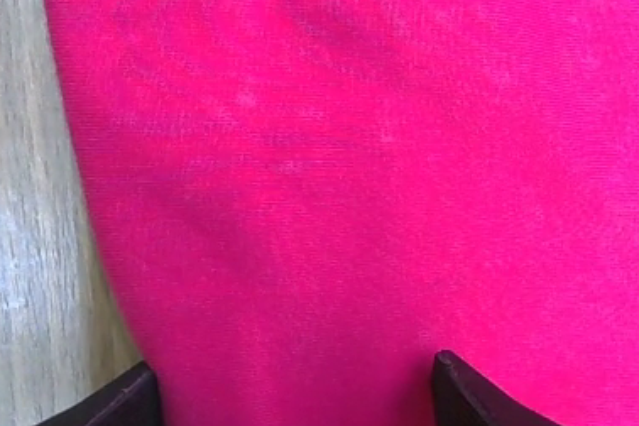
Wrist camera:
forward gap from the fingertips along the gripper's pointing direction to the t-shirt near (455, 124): 4 centimetres.
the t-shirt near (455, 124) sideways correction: Right: 3 centimetres.
